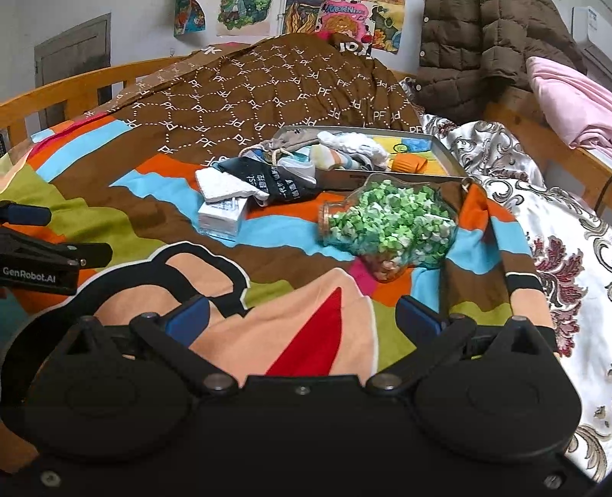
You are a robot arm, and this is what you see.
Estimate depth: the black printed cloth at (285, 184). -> 42.9 centimeters.
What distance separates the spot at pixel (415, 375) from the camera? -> 6.0 centimeters.
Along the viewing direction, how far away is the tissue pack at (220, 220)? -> 34.8 centimeters.
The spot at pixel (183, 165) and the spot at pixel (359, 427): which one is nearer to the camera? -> The spot at pixel (359, 427).
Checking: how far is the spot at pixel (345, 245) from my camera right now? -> 35.1 centimeters.
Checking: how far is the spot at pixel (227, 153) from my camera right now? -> 56.2 centimeters.
